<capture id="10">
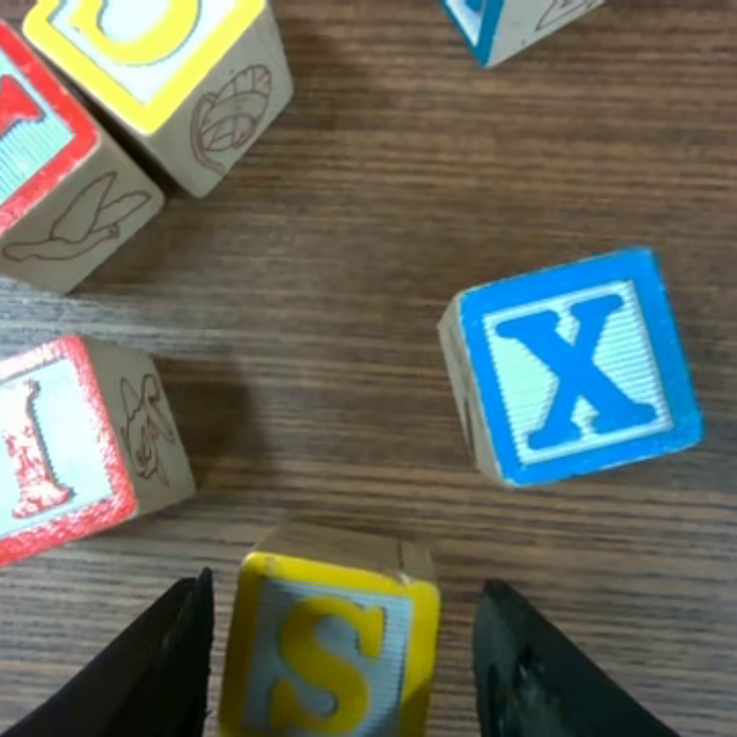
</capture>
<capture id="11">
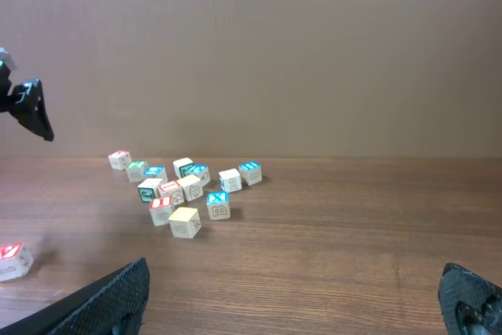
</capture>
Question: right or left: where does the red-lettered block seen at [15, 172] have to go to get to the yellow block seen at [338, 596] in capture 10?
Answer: Right

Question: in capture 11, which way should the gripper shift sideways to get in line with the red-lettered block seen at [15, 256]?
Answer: Left

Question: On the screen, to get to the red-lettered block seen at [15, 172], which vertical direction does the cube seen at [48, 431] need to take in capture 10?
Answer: Up

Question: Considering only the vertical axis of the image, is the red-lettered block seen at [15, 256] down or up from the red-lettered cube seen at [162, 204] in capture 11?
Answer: Down

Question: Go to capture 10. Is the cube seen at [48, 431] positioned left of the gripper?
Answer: Yes

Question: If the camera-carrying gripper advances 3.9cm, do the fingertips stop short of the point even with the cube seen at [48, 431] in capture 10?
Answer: No

